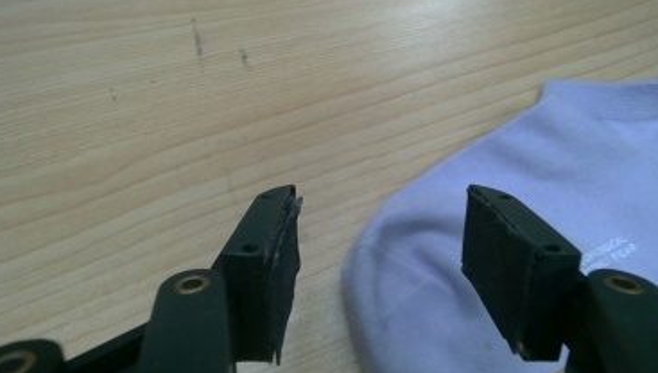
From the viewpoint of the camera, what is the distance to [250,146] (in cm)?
16.9

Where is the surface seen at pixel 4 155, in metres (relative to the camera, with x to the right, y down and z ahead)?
(-0.138, -0.013, 0.170)

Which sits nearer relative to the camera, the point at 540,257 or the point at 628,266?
the point at 540,257

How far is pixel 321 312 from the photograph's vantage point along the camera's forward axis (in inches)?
5.25

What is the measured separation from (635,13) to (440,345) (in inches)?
8.47

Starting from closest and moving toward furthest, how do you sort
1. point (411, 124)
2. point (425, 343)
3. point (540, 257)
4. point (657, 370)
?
point (657, 370) < point (540, 257) < point (425, 343) < point (411, 124)

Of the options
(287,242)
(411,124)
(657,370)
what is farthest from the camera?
(411,124)

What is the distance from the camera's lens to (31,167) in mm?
166

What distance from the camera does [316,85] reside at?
186 mm

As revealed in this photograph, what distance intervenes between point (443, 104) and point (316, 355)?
0.121m

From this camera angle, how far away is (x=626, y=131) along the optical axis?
162 mm

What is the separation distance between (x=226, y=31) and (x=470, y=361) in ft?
0.618

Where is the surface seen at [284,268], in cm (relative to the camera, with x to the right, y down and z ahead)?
(-1.0, 1.8, 8.6)

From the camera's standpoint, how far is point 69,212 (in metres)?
0.155

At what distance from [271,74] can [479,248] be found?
0.136 meters

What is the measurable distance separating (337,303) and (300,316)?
14 millimetres

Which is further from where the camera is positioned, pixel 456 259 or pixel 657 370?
pixel 456 259

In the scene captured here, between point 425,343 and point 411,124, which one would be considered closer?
point 425,343

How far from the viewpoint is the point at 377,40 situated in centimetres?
20.0

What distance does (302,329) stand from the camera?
5.15 inches

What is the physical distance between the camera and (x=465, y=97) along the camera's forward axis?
0.592 ft

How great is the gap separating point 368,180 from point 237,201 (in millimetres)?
53

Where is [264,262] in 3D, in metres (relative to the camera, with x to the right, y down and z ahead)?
(-0.012, 0.014, 0.072)
